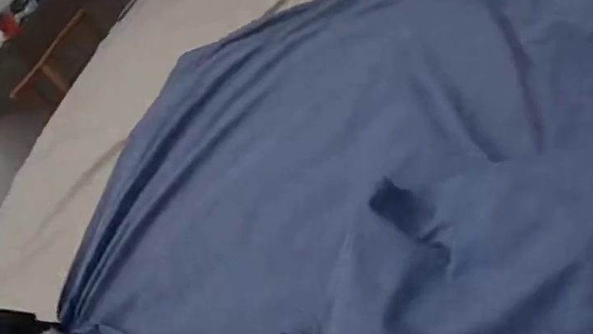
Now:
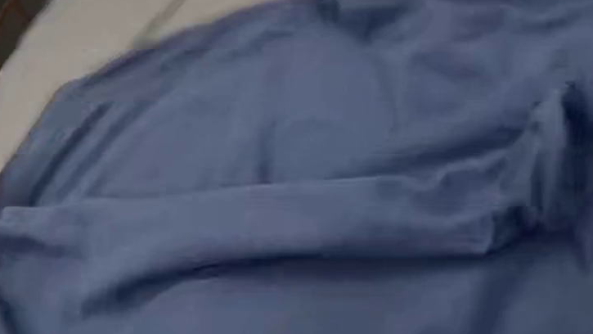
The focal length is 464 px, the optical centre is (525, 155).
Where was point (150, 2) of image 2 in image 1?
out of view
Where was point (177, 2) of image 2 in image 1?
out of view
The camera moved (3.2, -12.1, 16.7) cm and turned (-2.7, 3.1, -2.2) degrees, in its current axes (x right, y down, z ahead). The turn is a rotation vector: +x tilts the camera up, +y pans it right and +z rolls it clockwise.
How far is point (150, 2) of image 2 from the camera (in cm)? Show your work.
Same point in image 1: out of view, so can't triangulate
Estimated depth ~ 41.8 cm
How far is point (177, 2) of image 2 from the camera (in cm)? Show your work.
Same point in image 1: out of view, so can't triangulate
Estimated depth ~ 38.4 cm
